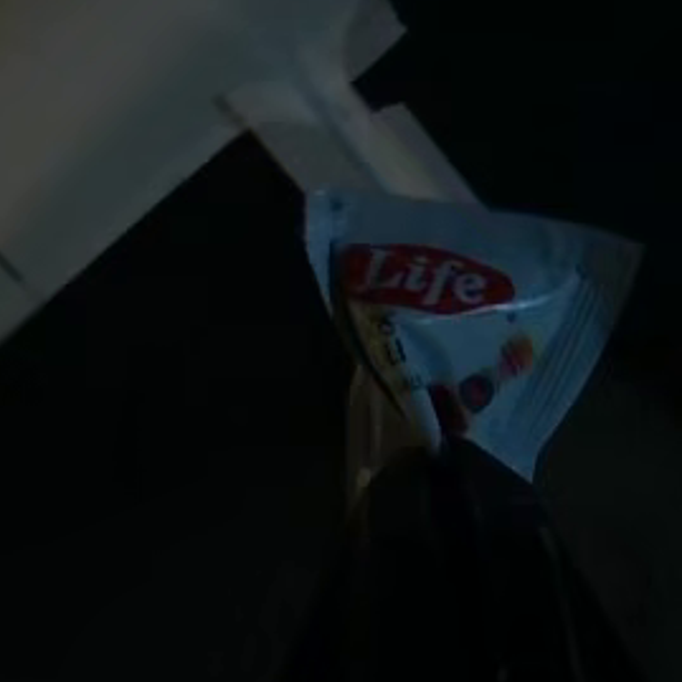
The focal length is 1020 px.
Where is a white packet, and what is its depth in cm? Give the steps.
Pixel: (467, 313)
Opposite edges: (310, 263), (594, 365)
Span in pixels = sqrt((594 - 310)^2 + (365 - 263)^2) = 302 px
Real span: about 3.8 cm
Distance from the camera = focal length * real span / span in pixels = 1020 * 3.8 / 302 = 12.8 cm
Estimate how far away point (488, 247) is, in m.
0.132
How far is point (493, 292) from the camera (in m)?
0.126
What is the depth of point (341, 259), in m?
0.124
